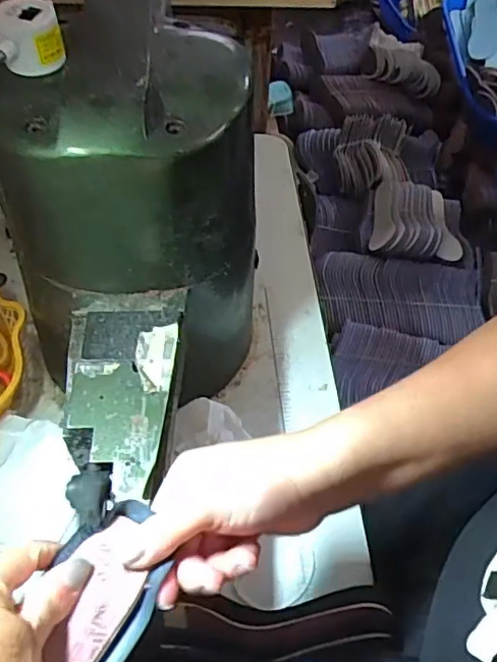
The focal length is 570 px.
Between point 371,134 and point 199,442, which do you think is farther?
point 371,134

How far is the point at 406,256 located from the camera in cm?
140.4

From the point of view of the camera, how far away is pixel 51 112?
0.371m

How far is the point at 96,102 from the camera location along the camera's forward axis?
1.198 feet

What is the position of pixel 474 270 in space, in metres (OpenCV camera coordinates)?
(0.547, -0.147, 1.369)

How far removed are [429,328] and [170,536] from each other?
1.054 meters

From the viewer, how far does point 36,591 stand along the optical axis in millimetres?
310

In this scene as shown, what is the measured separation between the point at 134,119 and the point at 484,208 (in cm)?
143.4

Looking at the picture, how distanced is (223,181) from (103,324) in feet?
0.462

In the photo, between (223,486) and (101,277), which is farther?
(101,277)

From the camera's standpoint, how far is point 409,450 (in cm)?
32.5

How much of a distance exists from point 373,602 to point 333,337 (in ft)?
2.962

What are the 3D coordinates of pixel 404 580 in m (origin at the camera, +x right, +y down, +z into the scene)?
(0.123, 0.195, 0.450)

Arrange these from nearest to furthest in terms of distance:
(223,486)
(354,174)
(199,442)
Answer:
1. (223,486)
2. (199,442)
3. (354,174)

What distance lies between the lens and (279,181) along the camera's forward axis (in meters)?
0.855

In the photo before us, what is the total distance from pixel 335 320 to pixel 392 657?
3.066 feet

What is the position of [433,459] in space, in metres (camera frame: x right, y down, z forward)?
(0.107, 0.074, 0.330)

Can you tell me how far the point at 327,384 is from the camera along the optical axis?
2.068 ft

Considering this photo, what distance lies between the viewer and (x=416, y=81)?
6.187 feet

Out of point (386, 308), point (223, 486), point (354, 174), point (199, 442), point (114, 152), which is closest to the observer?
point (223, 486)

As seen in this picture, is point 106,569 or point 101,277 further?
point 101,277

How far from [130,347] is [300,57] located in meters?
1.975

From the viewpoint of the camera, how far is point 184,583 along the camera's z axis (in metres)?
0.324
